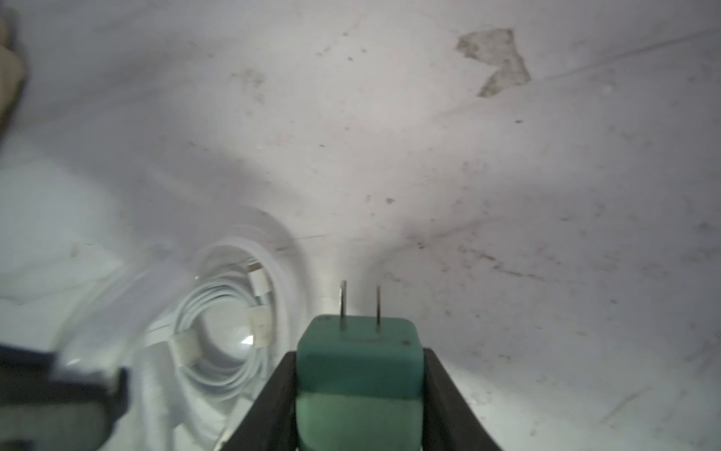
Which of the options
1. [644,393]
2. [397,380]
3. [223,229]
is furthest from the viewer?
[223,229]

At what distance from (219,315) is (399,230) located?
0.113 m

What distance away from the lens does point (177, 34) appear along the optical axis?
6.08 inches

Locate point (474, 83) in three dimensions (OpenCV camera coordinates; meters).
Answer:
(0.053, -0.057, 0.113)

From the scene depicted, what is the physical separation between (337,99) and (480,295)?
11.1cm

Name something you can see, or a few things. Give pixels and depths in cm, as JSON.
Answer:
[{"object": "green plug", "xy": [358, 382], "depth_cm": 7.7}]

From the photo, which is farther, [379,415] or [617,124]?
[617,124]

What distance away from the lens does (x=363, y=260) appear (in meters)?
0.125

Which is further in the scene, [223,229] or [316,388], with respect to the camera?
[223,229]

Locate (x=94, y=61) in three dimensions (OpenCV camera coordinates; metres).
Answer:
(-0.178, -0.100, 0.172)

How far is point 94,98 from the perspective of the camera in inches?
6.75

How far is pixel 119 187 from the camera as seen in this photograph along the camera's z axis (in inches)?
6.51

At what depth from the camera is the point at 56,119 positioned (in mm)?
181

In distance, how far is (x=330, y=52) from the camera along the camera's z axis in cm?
13.0

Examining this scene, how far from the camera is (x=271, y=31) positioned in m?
0.138

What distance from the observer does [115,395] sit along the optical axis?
0.076 metres

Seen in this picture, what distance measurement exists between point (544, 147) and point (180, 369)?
8.75 inches

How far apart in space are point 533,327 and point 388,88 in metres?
0.119
